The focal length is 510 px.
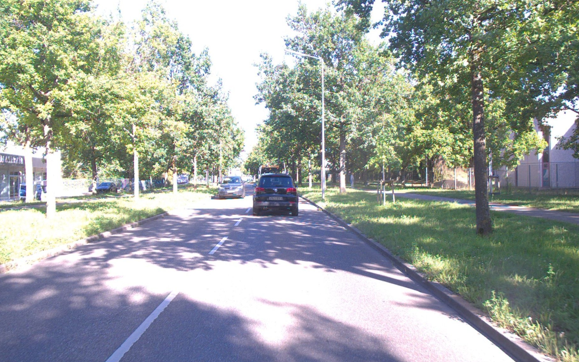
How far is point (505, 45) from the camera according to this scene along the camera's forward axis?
9920 mm

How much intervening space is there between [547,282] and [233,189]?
106ft

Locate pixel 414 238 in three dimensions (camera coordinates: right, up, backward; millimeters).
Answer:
(2655, -1157, -10877)

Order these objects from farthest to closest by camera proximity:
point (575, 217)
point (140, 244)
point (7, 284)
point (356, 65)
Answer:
point (356, 65), point (575, 217), point (140, 244), point (7, 284)

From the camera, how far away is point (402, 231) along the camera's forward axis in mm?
12336

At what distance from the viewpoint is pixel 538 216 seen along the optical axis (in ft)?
51.0

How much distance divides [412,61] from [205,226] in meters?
8.12

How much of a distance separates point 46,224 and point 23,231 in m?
1.59

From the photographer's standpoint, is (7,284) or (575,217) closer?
(7,284)

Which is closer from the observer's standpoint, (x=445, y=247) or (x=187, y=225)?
(x=445, y=247)

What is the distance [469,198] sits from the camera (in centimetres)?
2728

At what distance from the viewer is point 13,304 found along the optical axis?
6.57m

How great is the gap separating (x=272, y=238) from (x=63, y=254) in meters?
4.82

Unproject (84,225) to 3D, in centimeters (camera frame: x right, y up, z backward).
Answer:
(-612, -125, -1536)

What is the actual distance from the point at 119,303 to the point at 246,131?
7117cm

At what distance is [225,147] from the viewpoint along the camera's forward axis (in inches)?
2178

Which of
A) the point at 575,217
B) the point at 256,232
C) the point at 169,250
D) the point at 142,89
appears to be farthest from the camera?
the point at 142,89

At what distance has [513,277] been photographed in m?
6.92

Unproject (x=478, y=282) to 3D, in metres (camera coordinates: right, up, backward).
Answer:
(2.40, -1.23, -6.48)

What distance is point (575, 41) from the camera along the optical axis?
914 centimetres

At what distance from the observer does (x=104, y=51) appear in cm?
1741

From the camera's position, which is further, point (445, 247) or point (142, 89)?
point (142, 89)

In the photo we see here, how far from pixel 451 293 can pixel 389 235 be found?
516cm
